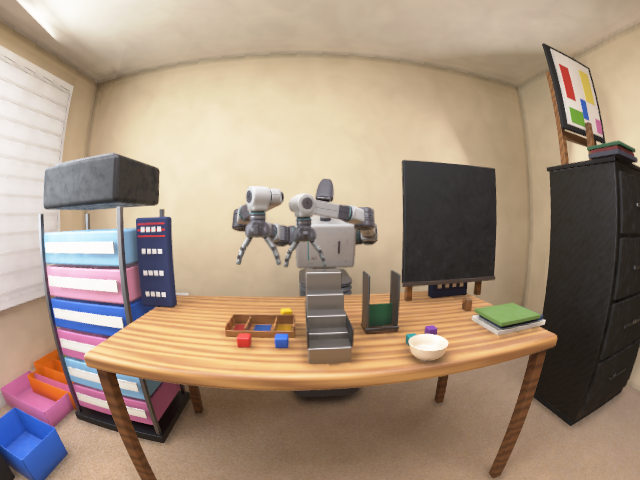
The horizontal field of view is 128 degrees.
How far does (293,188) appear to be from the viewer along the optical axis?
2214 mm

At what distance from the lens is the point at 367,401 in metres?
1.61

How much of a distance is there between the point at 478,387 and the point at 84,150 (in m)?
3.86

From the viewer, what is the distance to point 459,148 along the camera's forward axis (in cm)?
227.7

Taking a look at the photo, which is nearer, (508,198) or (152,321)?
(152,321)

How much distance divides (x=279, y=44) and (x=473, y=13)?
152.4 centimetres

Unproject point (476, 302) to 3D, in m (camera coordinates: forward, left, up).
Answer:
(1.219, -0.753, -0.301)

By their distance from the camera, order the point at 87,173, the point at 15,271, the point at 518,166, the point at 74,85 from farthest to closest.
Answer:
the point at 518,166
the point at 74,85
the point at 15,271
the point at 87,173

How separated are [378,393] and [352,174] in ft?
5.37

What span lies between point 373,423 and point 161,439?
1172mm

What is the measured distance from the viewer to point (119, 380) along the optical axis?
1070 mm

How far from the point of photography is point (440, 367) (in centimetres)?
69.8

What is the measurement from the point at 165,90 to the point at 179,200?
3.410ft

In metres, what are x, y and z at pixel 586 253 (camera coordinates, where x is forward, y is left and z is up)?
(1.046, -1.399, -0.071)

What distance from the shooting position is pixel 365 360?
2.479 ft

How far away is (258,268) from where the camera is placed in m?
2.24

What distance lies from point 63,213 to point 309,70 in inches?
97.79

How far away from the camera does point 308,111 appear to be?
7.130 ft

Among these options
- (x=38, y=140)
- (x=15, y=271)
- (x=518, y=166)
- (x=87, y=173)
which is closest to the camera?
(x=87, y=173)

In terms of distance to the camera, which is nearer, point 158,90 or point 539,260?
point 158,90

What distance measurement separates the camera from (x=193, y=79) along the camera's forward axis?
6.825ft

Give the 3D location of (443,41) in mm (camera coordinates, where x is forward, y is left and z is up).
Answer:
(1777, -994, 1598)

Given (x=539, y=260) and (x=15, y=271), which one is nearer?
(x=15, y=271)
